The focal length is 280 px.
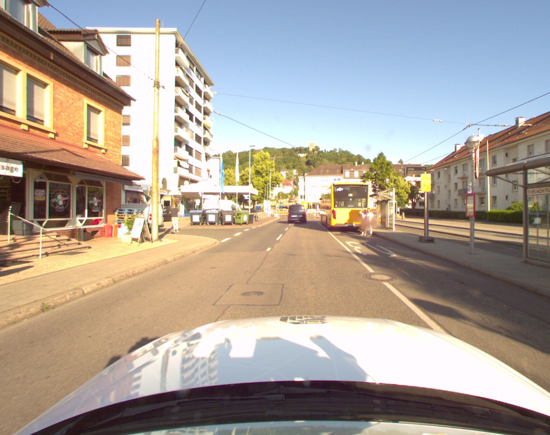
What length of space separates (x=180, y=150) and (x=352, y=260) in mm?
35981

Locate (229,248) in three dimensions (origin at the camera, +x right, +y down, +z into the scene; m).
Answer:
(-1.87, 1.26, 12.21)

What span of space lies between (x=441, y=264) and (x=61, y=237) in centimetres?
1304

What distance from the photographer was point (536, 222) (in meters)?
6.65

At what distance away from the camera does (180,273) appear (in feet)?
24.4

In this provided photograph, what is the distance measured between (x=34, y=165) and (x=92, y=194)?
3.02 meters

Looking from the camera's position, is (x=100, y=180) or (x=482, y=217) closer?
(x=100, y=180)

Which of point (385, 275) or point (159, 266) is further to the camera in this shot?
point (159, 266)

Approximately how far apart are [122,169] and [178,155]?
2487 centimetres

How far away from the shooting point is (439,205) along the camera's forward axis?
54.7 meters

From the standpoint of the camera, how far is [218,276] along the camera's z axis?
269 inches

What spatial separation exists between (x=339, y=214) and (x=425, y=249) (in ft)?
28.2

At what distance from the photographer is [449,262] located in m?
7.90

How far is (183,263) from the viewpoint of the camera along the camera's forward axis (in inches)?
351

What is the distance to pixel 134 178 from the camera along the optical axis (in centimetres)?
1507

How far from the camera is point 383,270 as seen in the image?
6.91m

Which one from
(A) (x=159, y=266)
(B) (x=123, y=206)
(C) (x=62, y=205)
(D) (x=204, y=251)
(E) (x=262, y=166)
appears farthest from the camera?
(E) (x=262, y=166)

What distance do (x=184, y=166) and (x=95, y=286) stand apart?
3648cm

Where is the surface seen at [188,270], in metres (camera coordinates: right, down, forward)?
(-2.23, 1.37, 7.69)

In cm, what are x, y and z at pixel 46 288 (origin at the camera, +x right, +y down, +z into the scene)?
(-428, 132, 581)

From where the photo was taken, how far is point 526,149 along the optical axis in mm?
32040

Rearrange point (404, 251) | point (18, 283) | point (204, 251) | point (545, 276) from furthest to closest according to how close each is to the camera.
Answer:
point (204, 251), point (404, 251), point (18, 283), point (545, 276)

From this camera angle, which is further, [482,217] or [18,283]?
[482,217]
